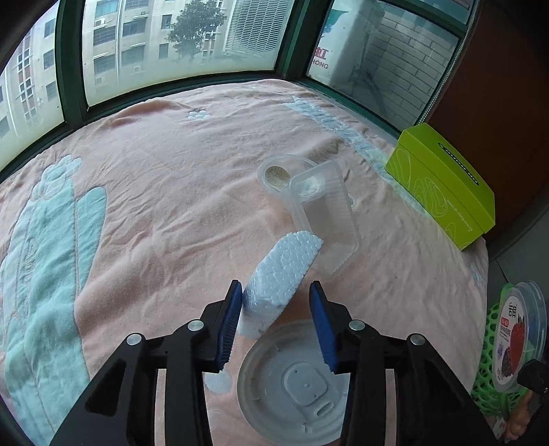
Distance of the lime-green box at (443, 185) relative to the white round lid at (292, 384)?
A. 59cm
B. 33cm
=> B
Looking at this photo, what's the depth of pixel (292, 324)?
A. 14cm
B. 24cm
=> A
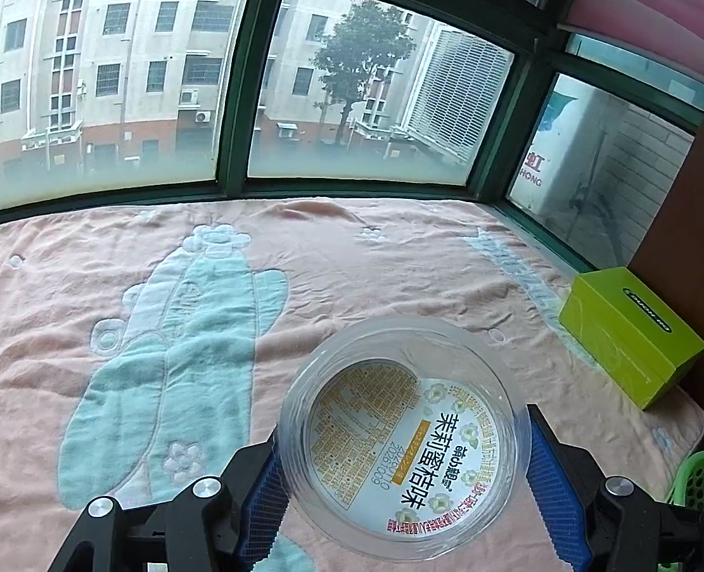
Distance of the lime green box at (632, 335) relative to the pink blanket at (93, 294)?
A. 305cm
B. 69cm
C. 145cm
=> B
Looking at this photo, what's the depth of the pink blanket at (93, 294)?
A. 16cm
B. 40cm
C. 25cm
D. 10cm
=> B
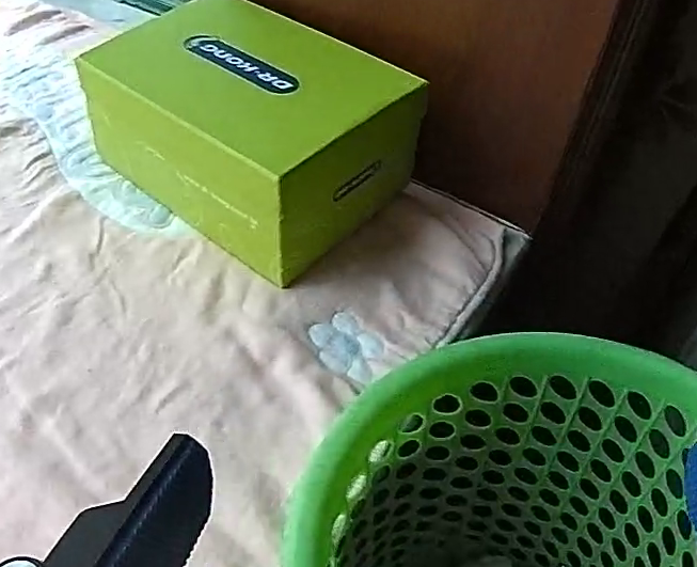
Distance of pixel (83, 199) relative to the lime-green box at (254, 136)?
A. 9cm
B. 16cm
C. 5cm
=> B
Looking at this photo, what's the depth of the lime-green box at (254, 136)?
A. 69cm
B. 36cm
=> B
